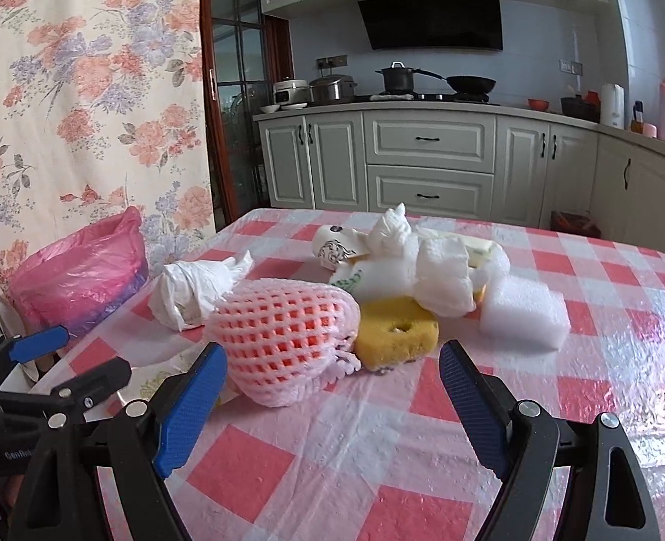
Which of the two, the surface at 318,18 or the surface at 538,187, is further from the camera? The surface at 318,18.
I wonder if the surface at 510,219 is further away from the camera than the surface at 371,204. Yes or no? no
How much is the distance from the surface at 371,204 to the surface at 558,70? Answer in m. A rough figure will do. Best guess: 1.6 m.
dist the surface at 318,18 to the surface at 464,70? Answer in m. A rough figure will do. It comes to 1.2 m.
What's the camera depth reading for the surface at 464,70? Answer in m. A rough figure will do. That's 1.6 m.
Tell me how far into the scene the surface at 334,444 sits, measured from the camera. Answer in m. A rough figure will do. 0.2 m or so.
